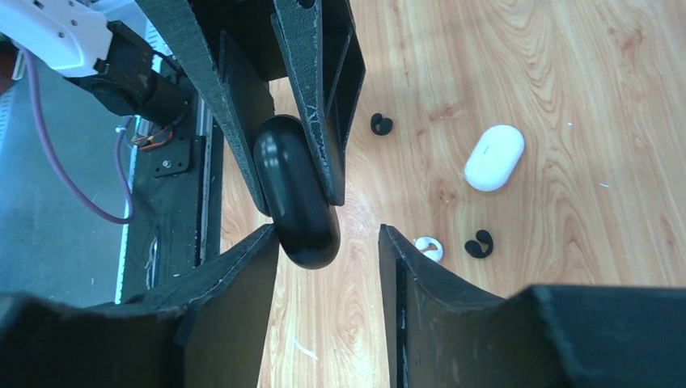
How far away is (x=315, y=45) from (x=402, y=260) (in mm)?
81

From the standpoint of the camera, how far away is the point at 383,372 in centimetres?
33.2

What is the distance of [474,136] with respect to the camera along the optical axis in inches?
14.03

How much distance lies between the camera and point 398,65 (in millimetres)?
407

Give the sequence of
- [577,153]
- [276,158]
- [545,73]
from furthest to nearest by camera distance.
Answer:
1. [545,73]
2. [577,153]
3. [276,158]

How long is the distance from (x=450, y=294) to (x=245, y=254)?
2.45 inches

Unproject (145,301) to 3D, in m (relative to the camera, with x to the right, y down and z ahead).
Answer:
(-0.039, 0.022, 0.069)

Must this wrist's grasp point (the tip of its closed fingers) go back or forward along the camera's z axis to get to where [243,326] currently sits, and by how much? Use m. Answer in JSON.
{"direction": "back", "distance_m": 0.052}

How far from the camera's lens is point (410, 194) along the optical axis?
36.5 cm

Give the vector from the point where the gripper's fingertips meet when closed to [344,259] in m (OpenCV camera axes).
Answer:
(0.011, 0.054, 0.223)

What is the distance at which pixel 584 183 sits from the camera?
1.022 ft

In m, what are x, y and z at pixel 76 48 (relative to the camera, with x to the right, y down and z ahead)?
(-0.263, -0.144, 0.344)

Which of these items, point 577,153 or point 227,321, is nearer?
point 227,321

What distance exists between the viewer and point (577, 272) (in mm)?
297

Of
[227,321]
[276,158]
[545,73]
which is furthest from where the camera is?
[545,73]

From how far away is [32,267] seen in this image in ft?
1.766

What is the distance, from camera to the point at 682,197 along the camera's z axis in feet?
0.936

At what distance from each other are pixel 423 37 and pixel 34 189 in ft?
2.194

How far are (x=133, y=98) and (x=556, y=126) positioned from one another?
0.471 meters

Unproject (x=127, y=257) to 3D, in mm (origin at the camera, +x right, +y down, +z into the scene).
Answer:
(-291, 90, 473)

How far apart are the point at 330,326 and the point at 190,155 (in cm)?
29.5

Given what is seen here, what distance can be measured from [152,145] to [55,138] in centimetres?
25.4

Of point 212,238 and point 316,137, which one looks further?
point 212,238

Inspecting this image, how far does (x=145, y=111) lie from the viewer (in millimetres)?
451

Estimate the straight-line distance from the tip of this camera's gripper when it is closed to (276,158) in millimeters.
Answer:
40

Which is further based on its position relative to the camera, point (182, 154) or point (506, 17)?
point (182, 154)

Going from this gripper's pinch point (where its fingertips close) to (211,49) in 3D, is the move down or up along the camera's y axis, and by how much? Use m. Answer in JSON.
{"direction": "up", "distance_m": 0.071}
